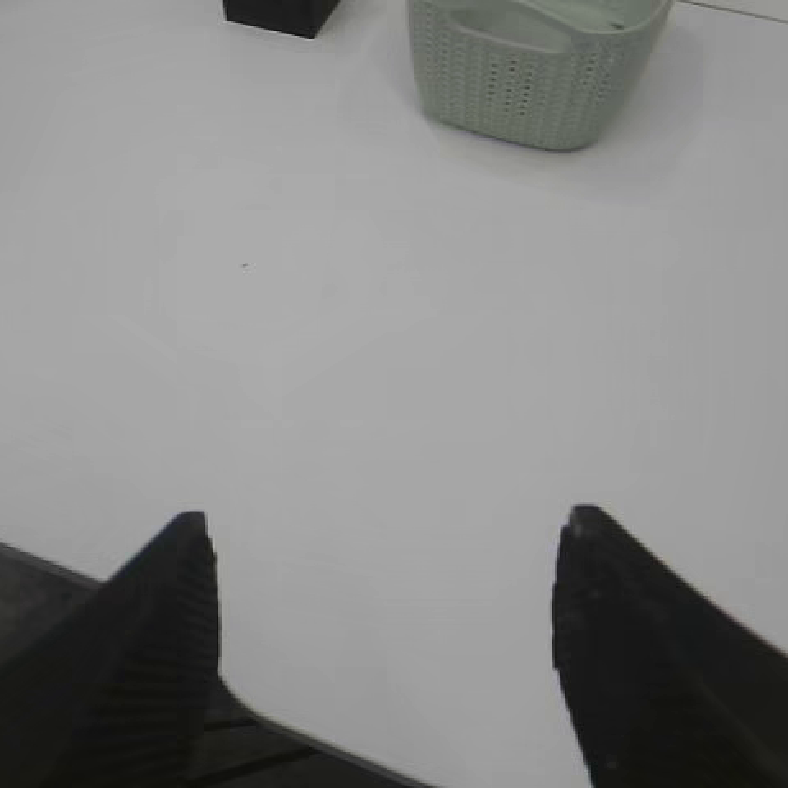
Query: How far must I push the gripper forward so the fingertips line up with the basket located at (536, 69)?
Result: Roughly 38.8 cm ahead of the tips.
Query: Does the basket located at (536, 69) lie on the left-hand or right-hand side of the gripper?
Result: Hmm, right.
